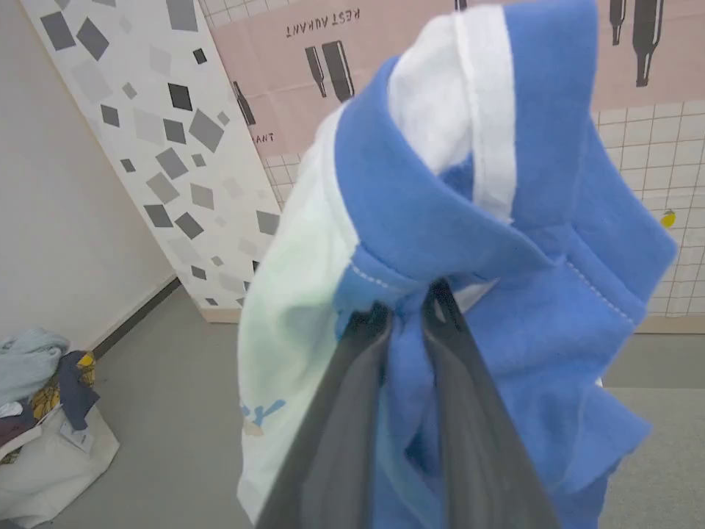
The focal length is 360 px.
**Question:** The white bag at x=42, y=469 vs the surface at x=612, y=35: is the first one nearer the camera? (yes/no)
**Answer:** no

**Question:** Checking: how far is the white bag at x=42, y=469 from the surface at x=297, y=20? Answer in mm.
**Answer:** Straight line: 1183 mm.

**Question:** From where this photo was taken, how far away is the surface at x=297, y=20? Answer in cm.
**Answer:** About 72.4 cm.

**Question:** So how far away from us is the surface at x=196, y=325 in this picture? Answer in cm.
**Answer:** Depth: 149.8 cm.

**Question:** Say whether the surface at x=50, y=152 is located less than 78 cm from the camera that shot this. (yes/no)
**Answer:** no

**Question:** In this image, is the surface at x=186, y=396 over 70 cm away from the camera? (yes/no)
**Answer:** yes

